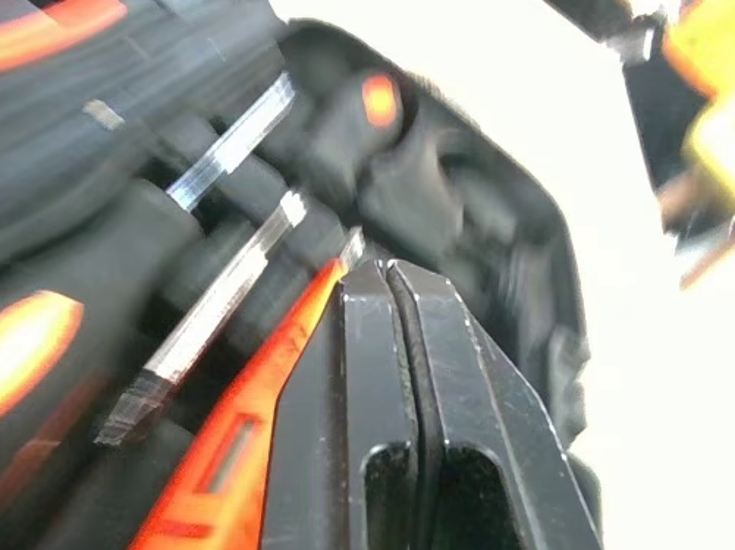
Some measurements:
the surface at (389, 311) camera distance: 3in.
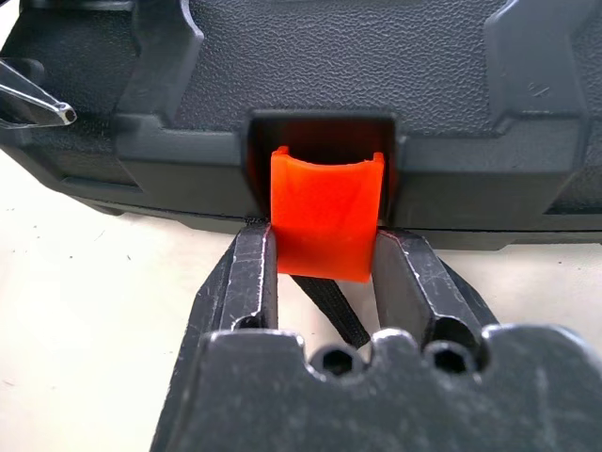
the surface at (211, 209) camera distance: 5in.
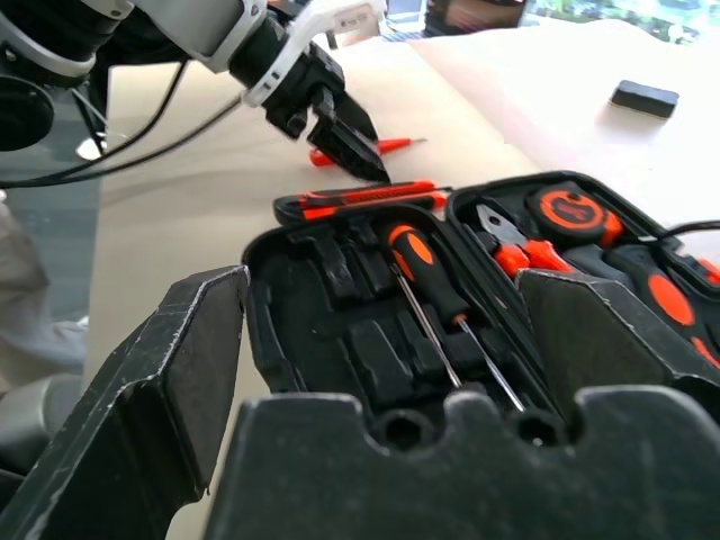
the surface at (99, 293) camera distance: 12in.
